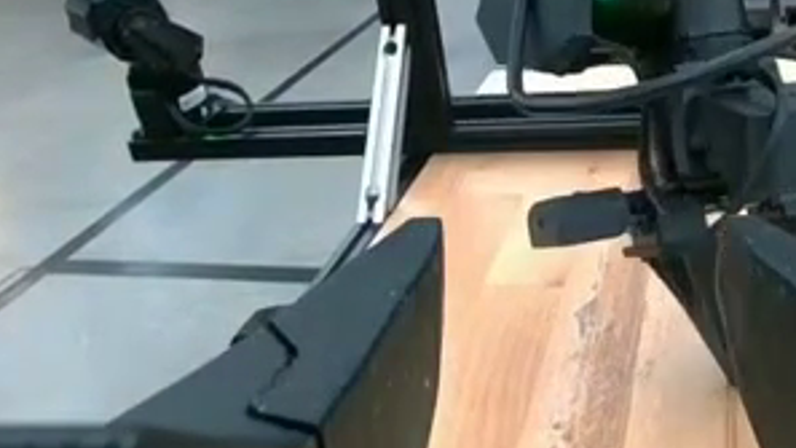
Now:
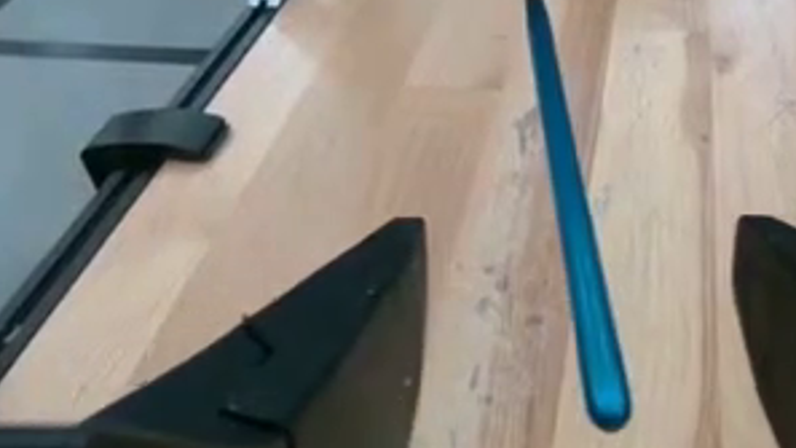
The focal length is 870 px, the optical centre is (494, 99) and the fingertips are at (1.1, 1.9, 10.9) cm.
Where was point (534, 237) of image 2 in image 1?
[592, 401]
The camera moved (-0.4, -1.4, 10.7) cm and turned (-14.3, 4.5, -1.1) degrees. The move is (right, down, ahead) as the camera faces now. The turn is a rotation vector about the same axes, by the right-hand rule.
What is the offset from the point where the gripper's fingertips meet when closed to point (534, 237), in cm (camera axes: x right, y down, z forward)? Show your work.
Match in image 1: (592, 401)
Lens distortion: small
Corrected for the turn = (592, 401) rotated by (14.3, -4.5, 1.1) degrees = (516, 173)
Parallax in y = 173 − 237 = -64 px
Pixels from centre = 173 − 99 = 74 px
Depth = (focal length × move down − pixels from centre × move ahead) / parallax = (870 × (-1.4) − 74 × 10.7) / (-64) = (-1218 − 791.8) / (-64) = -2009.8 / (-64) = 31.4 cm
Right of the camera = (x − centre x) × depth / focal length = (534 − 494) × 31.4 / 870 = 1.4 cm
Down from the camera = (y − centre y) × depth / focal length = (237 − 99) × 31.4 / 870 = 5.0 cm
Offset = (right, down, depth) − fingertips = (1.4, 5.0, 31.4) − (1.1, 1.9, 10.9) = (0.3, 3.1, 20.5) cm
Is that point where the fingertips would close? no
